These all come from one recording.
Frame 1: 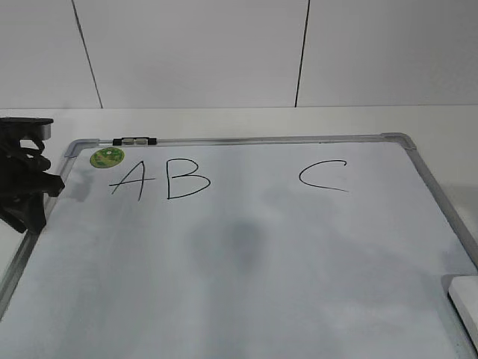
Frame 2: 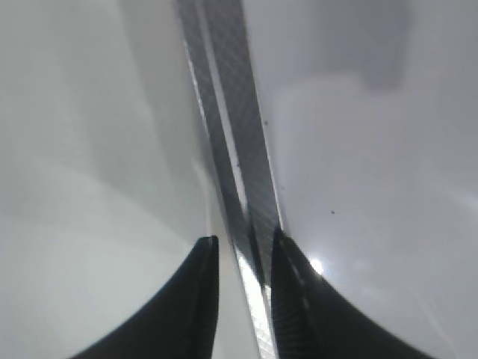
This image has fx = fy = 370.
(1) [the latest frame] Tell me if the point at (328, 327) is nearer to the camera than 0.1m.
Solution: Yes
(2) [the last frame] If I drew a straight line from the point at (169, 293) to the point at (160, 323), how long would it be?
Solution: The segment joining the point at (169, 293) and the point at (160, 323) has a length of 0.011m.
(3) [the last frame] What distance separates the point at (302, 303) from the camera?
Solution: Relative to the camera, the point at (302, 303) sits at a depth of 0.079m.
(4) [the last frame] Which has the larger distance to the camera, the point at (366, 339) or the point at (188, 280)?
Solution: When the point at (366, 339) and the point at (188, 280) are compared by camera distance, the farther is the point at (188, 280).
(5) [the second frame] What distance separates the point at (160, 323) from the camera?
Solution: The camera depth at the point at (160, 323) is 0.074m.
